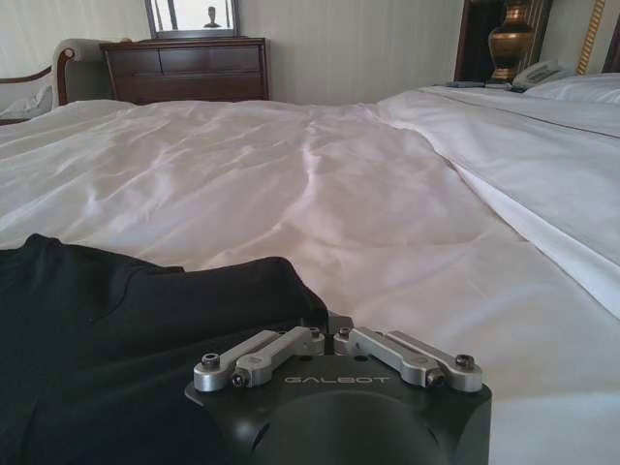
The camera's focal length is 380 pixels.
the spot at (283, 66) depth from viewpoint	3119 mm
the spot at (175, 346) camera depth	252 mm
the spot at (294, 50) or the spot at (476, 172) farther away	The spot at (294, 50)
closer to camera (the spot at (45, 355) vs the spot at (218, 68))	The spot at (45, 355)
